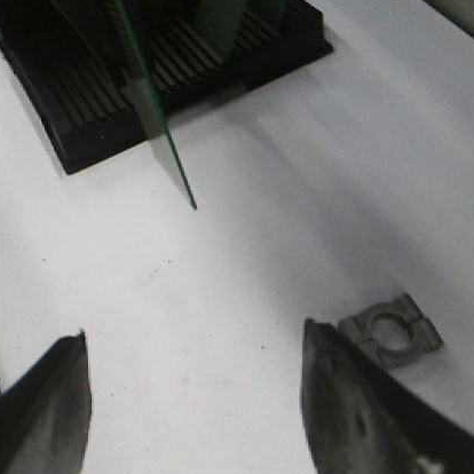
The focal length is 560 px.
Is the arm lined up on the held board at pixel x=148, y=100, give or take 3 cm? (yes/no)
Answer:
no
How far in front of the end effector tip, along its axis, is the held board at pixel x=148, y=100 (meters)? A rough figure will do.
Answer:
approximately 0.10 m
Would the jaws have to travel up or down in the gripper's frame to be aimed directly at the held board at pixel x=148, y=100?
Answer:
up
